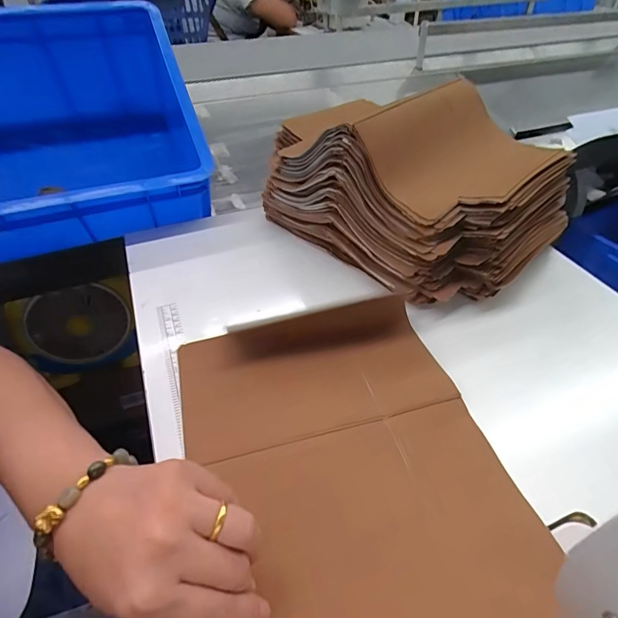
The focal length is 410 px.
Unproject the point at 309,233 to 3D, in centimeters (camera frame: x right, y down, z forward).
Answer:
(0.0, -9.7, 52.3)

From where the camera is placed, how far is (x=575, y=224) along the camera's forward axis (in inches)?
42.04

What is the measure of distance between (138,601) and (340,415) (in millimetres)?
206

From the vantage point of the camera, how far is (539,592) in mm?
263

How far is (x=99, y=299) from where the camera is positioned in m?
0.765

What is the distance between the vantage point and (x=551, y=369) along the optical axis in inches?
15.71

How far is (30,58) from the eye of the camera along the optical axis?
0.622 meters

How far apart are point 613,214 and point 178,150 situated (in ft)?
3.650

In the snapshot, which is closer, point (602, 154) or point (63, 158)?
point (63, 158)

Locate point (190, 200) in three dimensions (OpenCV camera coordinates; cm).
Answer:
(-16.0, -14.7, 55.8)

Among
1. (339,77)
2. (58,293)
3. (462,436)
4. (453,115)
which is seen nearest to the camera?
(462,436)

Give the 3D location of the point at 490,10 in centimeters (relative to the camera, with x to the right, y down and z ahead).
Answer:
(60.0, -98.7, 135.6)

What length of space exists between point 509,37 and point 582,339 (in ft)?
3.111

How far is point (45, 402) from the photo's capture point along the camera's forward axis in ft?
0.988

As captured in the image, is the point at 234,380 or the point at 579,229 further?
the point at 579,229

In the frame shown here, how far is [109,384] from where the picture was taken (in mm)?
865

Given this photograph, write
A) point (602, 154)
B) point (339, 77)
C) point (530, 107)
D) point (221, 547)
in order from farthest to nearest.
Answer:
point (530, 107)
point (602, 154)
point (339, 77)
point (221, 547)

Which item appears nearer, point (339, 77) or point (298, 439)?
point (298, 439)

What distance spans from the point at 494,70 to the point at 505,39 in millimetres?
68

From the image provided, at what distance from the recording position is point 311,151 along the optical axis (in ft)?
1.523

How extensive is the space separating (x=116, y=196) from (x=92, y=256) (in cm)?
10.8

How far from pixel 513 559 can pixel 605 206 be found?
115.4 cm

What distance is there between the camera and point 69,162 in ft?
2.409
